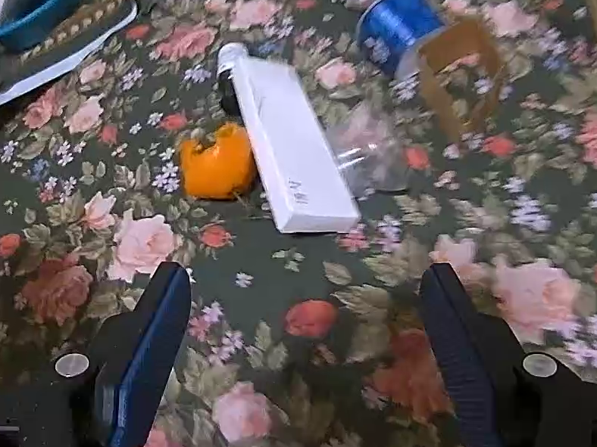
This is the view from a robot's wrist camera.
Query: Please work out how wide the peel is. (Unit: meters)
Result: 0.052 meters
